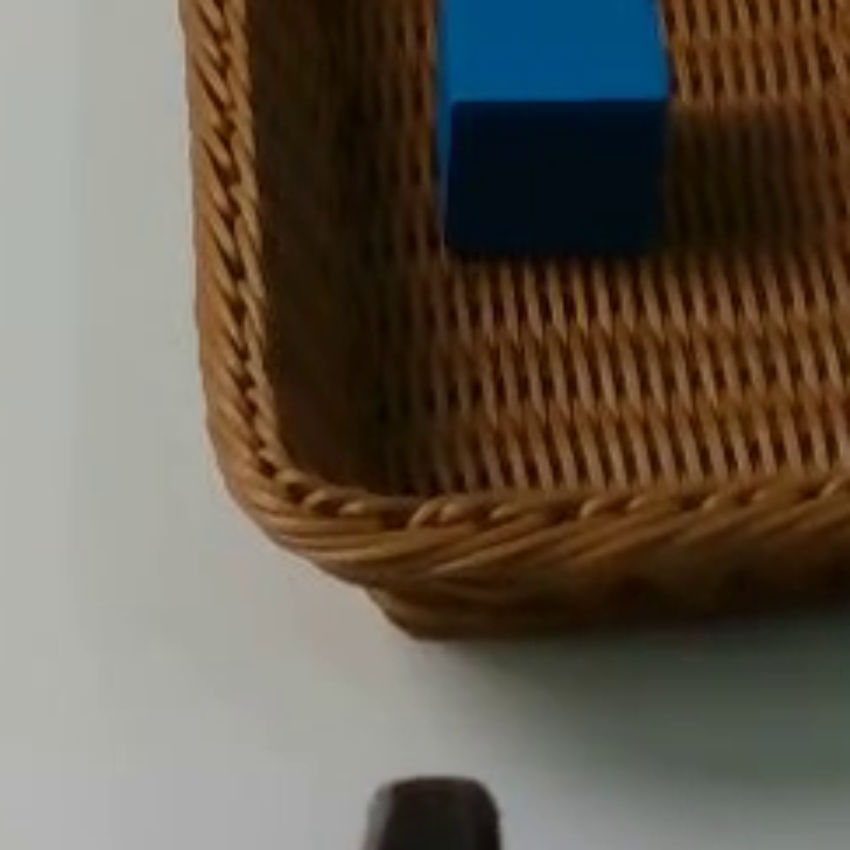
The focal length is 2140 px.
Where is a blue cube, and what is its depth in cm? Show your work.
Position in the image: (550, 99)
Edge pixels: (438, 104), (666, 104)
Size in the image = 666 - 438 = 228 px
Physical size ~ 5.0 cm
Depth = focal length * physical size / size in the image = 2140 * 5.0 / 228 = 46.9 cm
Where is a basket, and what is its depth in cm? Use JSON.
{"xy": [718, 543], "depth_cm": 39.6}
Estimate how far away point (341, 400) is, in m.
0.481
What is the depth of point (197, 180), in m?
0.462
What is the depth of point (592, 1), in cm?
49.3
